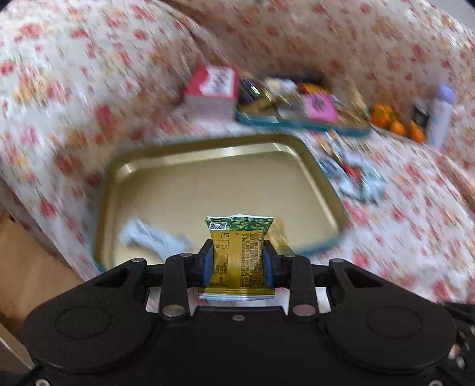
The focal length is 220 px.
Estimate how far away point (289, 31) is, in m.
0.39
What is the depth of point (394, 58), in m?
0.37
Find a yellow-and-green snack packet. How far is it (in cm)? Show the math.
Location: (238, 236)
Opposite edges: (236, 214), (236, 300)
Span in the image = 300 - 214 = 86 px
Actual span: about 5.8 cm
Distance from the camera = focal length * actual span / span in the image = 220 * 5.8 / 86 = 14.8 cm
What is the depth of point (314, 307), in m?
0.06
